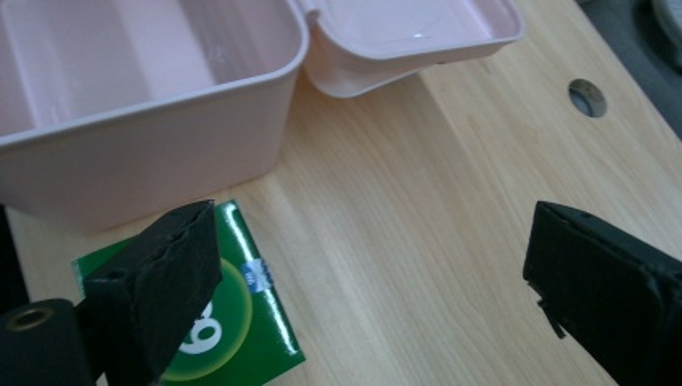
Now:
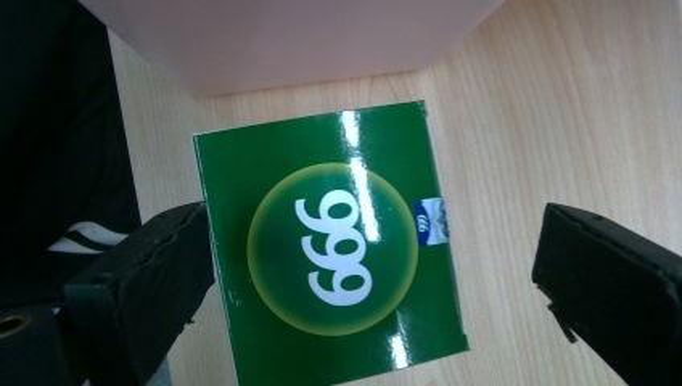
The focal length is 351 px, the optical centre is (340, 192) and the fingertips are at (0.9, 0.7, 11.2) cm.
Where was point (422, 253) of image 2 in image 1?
[254, 298]
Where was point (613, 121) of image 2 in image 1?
[415, 175]
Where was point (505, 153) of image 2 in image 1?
[345, 217]
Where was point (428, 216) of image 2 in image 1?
[253, 272]
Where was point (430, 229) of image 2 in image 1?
[256, 280]
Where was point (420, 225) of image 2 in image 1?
[249, 280]
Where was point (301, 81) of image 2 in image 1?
[172, 202]
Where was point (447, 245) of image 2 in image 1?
[272, 288]
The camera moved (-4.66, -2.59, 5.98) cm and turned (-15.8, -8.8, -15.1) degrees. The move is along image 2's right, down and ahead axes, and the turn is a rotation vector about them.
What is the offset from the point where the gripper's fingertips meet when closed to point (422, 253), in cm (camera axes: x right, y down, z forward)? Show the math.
Same point in image 1: (254, 298)
Lens distortion: small
Without the rotation = (254, 298) rotated by (15.8, 8.8, 15.1) degrees = (301, 180)
Parallax in x = 301 - 422 = -121 px
Pixels from centre = 301 - 340 = -39 px
Depth = (focal length · move right - pixels from centre · move ahead) / parallax = (351 · (-4.66) - (-39) · 5.98) / (-121) = (-1635.66 - (-233.22)) / (-121) = -1402.44 / (-121) = 11.6 cm
Right of the camera = (x - centre x) · depth / focal length = (422 - 340) · 11.6 / 351 = 2.7 cm
Down from the camera = (y - centre y) · depth / focal length = (253 - 192) · 11.6 / 351 = 2.0 cm
From the fingertips = (right, down, depth) - fingertips = (2.7, 2.0, 11.6) - (0.9, 0.7, 11.2) = (1.8, 1.3, 0.4) cm
Between the fingers? maybe
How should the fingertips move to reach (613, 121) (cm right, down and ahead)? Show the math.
Same point in image 1: (415, 175)
Lens distortion: small
Without the rotation = (415, 175) rotated by (15.8, 8.8, 15.1) degrees = (494, 102)
Parallax in x = 494 - 613 = -119 px
Pixels from centre = 494 - 340 = 154 px
Depth = (focal length · move right - pixels from centre · move ahead) / parallax = (351 · (-4.66) - 154 · 5.98) / (-119) = (-1635.66 - 920.92) / (-119) = -2556.58 / (-119) = 21.5 cm
Right of the camera ≈ 16.9 cm
Down from the camera ≈ -4.4 cm
From the fingertips = (right, down, depth) - fingertips = (16.9, -4.4, 21.5) - (0.9, 0.7, 11.2) = (16.0, -5.1, 10.3) cm
Between the fingers? no
